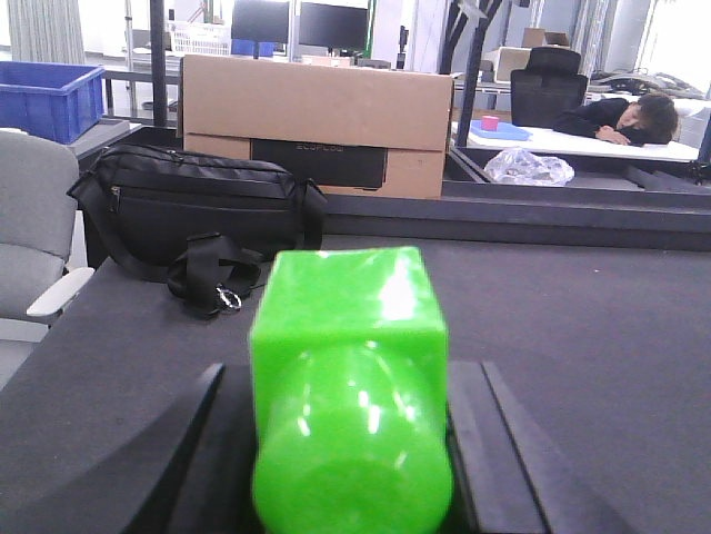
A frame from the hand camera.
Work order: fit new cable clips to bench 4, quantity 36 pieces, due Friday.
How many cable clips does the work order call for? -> The work order calls for 36 pieces.
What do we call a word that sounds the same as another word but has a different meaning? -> Such a word is called a homophone.
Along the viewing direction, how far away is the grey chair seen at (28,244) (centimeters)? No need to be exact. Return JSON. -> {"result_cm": 111}
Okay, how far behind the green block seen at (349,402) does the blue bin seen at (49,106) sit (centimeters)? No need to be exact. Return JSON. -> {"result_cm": 126}
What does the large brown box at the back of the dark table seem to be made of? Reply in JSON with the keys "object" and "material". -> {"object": "large brown box", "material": "cardboard"}
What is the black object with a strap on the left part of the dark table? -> A black bag
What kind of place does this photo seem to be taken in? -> It looks like an office or workshop with desks and monitors.
